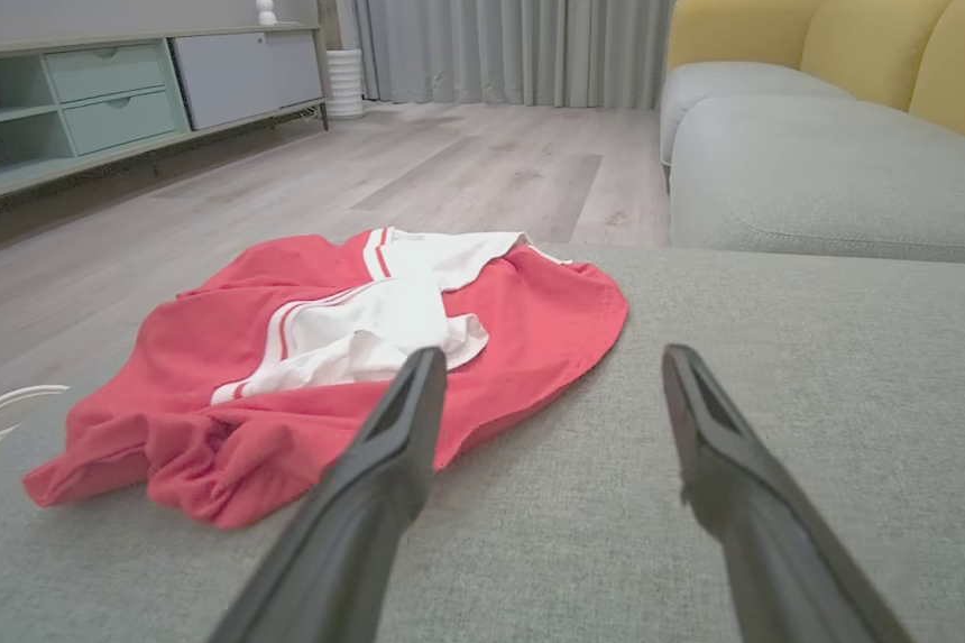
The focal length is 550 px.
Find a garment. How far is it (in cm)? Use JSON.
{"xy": [233, 405], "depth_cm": 23.5}
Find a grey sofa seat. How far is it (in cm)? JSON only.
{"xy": [807, 175], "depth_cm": 72.5}
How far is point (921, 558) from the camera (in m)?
0.193
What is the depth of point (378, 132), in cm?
279.4
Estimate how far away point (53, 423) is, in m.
0.283
